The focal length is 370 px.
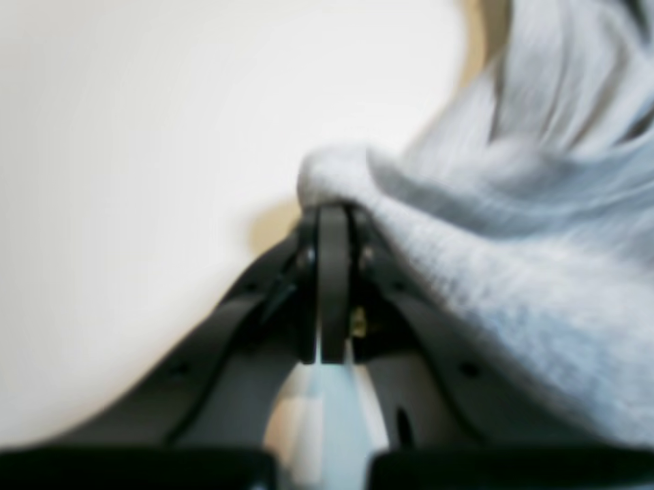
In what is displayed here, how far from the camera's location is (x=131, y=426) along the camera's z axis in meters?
0.05

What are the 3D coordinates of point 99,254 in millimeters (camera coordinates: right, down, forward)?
(-95, 4, 154)

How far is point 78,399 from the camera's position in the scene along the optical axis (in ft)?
0.45

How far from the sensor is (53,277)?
151 millimetres

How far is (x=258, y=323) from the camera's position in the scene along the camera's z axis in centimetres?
7.7

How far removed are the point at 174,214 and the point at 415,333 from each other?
123 mm

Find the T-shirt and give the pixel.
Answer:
(567,205)

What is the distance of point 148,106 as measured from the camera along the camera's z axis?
0.17m

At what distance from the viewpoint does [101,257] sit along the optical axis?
0.15 m

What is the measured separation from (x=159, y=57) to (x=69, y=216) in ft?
0.29

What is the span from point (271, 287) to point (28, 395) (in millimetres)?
121

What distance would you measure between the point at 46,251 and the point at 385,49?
6.95 inches

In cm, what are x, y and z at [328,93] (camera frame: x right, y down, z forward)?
(0.0, -7.0, 17.2)

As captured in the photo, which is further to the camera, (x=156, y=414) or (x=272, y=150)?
(x=272, y=150)

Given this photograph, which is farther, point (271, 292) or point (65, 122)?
point (65, 122)

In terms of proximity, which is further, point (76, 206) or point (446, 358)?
point (76, 206)

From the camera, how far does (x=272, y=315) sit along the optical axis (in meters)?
0.08

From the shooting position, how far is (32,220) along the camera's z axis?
0.523 ft
